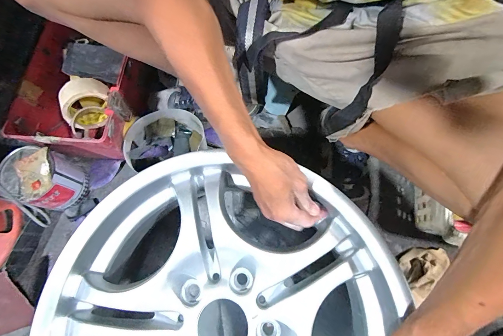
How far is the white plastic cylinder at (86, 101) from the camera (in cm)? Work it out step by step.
Endpoints: (83, 77), (83, 129)
Physical size: about 10.9 cm
Apparent size = 129 - 77 = 52 px
Focal length: about 280 px
Depth = focal length * physical size / apparent size = 280 * 10.9 / 52 = 58.7 cm
